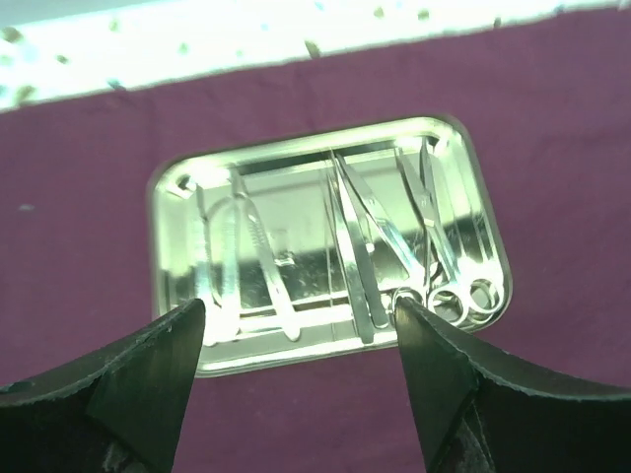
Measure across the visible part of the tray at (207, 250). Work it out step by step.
Actual span ≈ 16.3 cm
Edge pixels: (305, 137), (343, 352)
Span in the image = √((343 - 305)² + (352 - 137)²) = 218 px
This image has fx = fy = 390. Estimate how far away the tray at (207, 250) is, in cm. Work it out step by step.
Distance = focal length · actual span / span in the image = 390 · 16.3 / 218 = 29.2 cm
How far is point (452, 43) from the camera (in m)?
0.32
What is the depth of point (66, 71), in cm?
33.3
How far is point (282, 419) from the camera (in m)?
0.25
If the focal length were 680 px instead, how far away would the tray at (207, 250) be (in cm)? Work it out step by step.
Distance = focal length · actual span / span in the image = 680 · 16.3 / 218 = 50.8 cm
